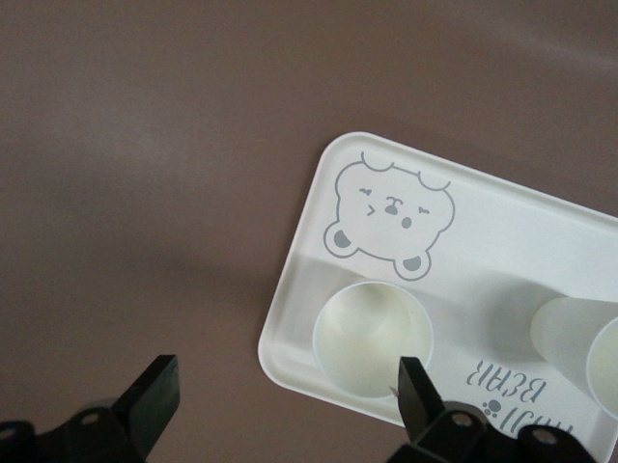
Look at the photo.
Q: How far is pixel (132, 52) to the cup at (372, 337)? (Unit: cm)
A: 31.7 cm
Q: What depth does the camera see pixel (422, 347) at? (Unit: cm)
A: 27.9 cm
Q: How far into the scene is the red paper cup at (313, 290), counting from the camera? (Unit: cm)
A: no red paper cup visible
Q: What depth does the camera see pixel (439, 253) at? (Unit: cm)
A: 31.5 cm
